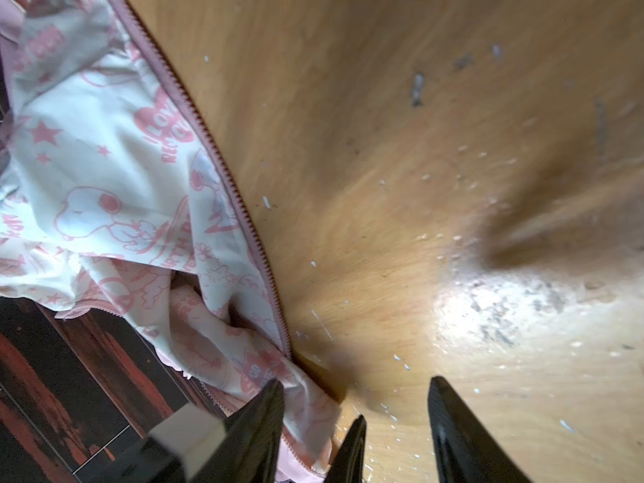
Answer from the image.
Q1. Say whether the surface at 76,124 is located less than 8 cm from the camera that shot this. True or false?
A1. false

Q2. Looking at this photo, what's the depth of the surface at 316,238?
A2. It's roughly 15.5 cm from the lens.

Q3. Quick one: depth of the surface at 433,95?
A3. 8.2 cm, roughly.

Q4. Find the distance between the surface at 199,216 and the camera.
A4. About 19.5 cm from the camera.

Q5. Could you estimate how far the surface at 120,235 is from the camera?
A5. Its depth is about 19.6 cm.

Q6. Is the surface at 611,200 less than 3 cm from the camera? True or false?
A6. false

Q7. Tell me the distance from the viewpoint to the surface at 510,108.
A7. Its depth is about 7.0 cm.

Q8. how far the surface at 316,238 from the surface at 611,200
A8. Around 12.1 cm.

